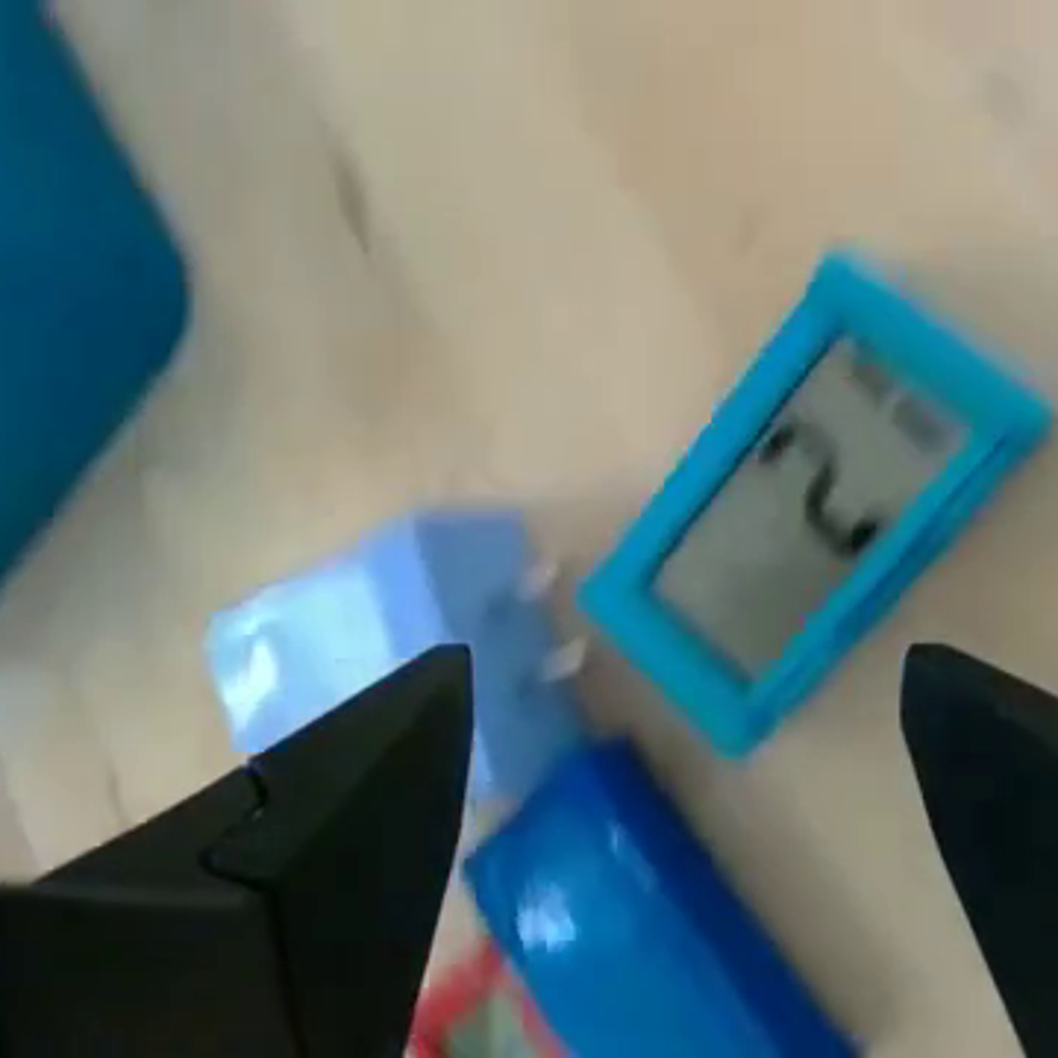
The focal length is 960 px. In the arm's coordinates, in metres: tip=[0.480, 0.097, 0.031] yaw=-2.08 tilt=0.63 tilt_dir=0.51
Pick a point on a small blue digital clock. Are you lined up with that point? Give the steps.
Small blue digital clock: pixel (862, 442)
Going straight down, the gripper lands at: (795, 648)
Offset right in the image ≈ 0.008 m
Offset up in the image ≈ 0.029 m
Image right, in the arm's axes = (cos(yaw), sin(yaw)) = (cos(-2.08), sin(-2.08)) = (-0.487, -0.873)
Image up, in the arm's axes = (-sin(yaw), cos(yaw)) = (0.873, -0.487)
Move = offset right × image right + offset up × image up = 0.008 × (-0.487, -0.873) + 0.029 × (0.873, -0.487) = (0.021, -0.021) m
New position = tip + move = (0.480, 0.097) + (0.021, -0.021) = (0.501, 0.076) m
Length of the move = √(0.021² + (-0.021)²) = 0.030 m
Lined up (within 0.02 m)? 0.030 ≥ 0.02, so no
